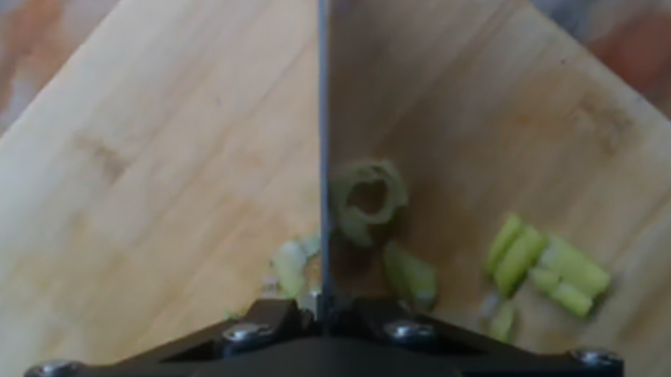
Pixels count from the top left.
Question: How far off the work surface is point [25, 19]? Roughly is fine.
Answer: Point [25, 19] is 0.00 m above the work surface.

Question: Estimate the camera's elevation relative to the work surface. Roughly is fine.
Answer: The lens's height over the work surface is 0.29 m.

